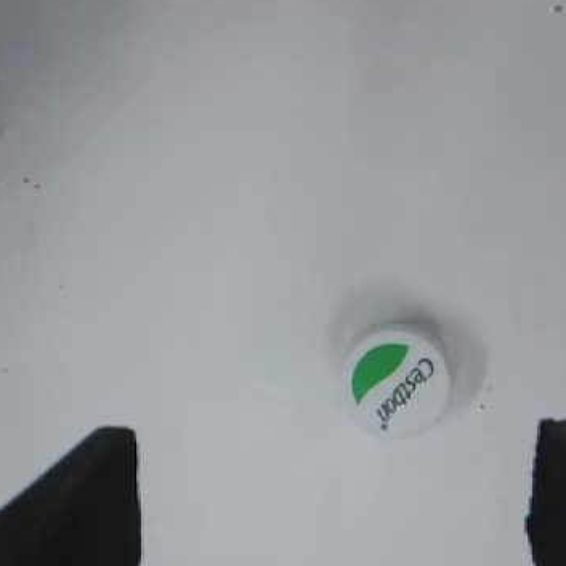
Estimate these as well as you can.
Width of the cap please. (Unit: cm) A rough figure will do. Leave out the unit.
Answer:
3
